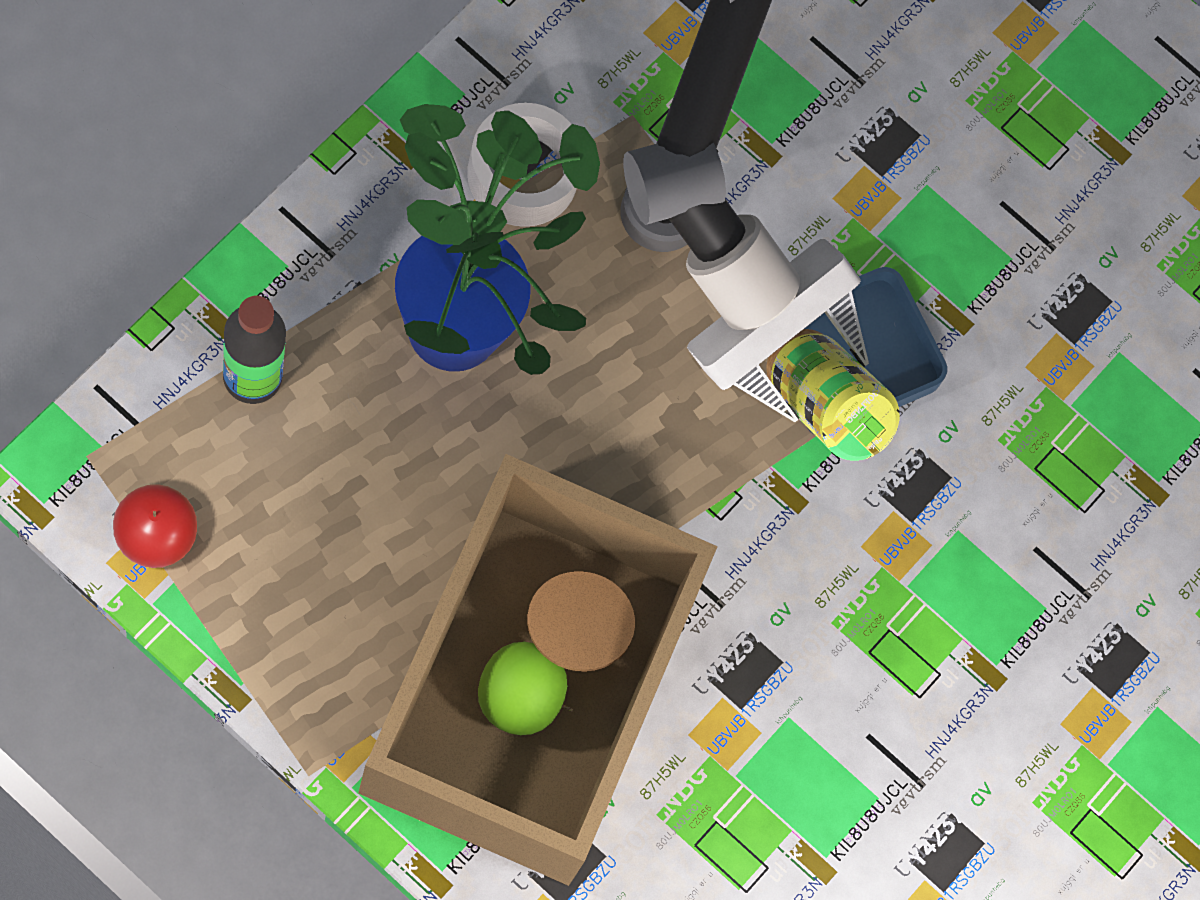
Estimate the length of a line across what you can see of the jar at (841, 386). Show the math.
Actual size ≈ 6.5 cm
Endpoints: (805, 423), (862, 366)
Size in the image = √((862 − 805)² + (423 − 366)²) = 81 px
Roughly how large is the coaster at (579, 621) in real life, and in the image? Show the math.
Actual size ≈ 9.3 cm
Endpoints: (527, 621), (634, 621)
Size in the image = 634 − 527 = 107 px
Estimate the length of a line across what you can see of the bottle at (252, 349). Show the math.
Actual size ≈ 5.2 cm
Endpoints: (224, 348), (284, 351)
Size in the image = √((284 − 224)² + (351 − 348)²) = 60 px
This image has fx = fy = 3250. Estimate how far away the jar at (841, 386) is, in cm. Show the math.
Distance from the camera = focal length × actual size / size in the image = 3250 × 6.5 / 81 = 260.8 cm
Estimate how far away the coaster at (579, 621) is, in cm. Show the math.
Distance from the camera = focal length × actual size / size in the image = 3250 × 9.3 / 107 = 282.5 cm
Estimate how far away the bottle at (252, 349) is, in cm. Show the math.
Distance from the camera = focal length × actual size / size in the image = 3250 × 5.2 / 60 = 281.7 cm
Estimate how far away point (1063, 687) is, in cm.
293.4
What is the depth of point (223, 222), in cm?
382.6
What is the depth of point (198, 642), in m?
2.851
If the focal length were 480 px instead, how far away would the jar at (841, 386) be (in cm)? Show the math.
Distance from the camera = focal length × actual size / size in the image = 480 × 6.5 / 81 = 38.5 cm
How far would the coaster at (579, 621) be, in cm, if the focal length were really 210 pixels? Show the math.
Distance from the camera = focal length × actual size / size in the image = 210 × 9.3 / 107 = 18.3 cm
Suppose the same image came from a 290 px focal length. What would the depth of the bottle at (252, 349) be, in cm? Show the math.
Distance from the camera = focal length × actual size / size in the image = 290 × 5.2 / 60 = 25.1 cm
